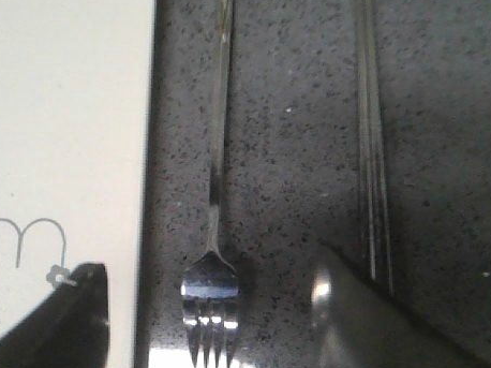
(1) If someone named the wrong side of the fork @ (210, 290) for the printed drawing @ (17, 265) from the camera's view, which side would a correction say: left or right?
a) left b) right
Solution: a
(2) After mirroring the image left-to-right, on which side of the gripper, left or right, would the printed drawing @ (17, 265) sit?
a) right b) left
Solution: a
